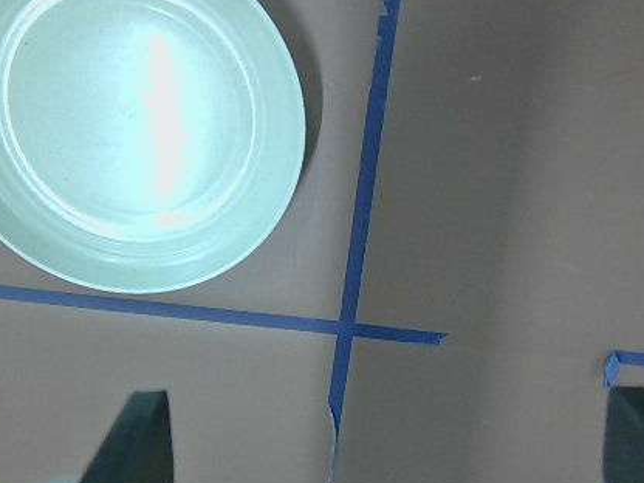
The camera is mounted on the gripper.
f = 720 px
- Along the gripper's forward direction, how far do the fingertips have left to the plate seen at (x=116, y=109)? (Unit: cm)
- 24.7 centimeters.
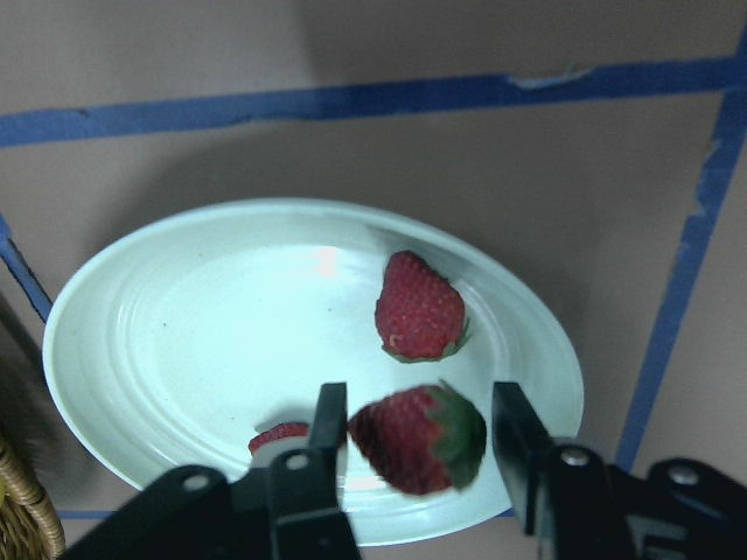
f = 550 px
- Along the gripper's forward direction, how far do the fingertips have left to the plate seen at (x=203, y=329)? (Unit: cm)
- 4.4 centimeters.
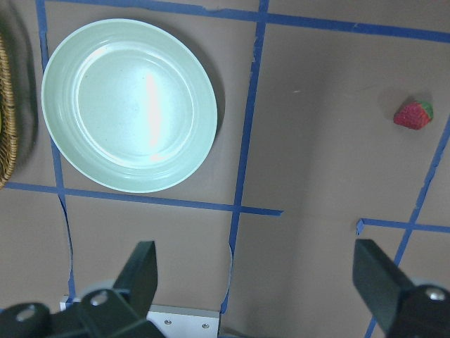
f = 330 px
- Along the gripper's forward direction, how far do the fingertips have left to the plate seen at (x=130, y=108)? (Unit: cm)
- 23.8 centimeters.
